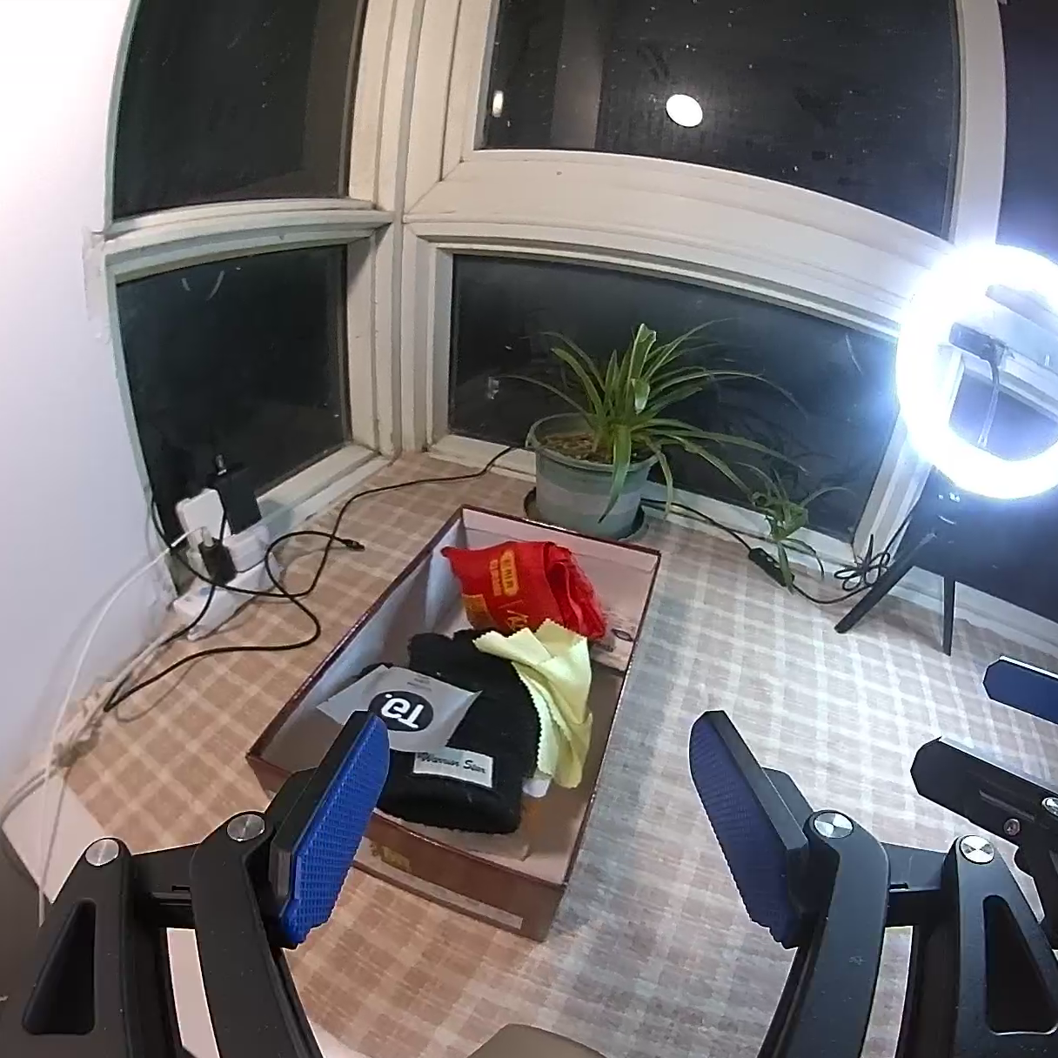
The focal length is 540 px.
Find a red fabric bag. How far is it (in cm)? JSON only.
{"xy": [525, 588], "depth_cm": 38.5}
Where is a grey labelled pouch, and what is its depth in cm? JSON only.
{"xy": [403, 710], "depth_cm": 28.0}
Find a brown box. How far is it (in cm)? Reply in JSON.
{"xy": [464, 880], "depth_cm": 24.6}
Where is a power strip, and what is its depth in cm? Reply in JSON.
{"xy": [215, 603], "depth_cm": 45.2}
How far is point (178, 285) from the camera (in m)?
0.384
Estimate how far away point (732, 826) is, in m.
0.088
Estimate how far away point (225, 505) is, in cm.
47.7
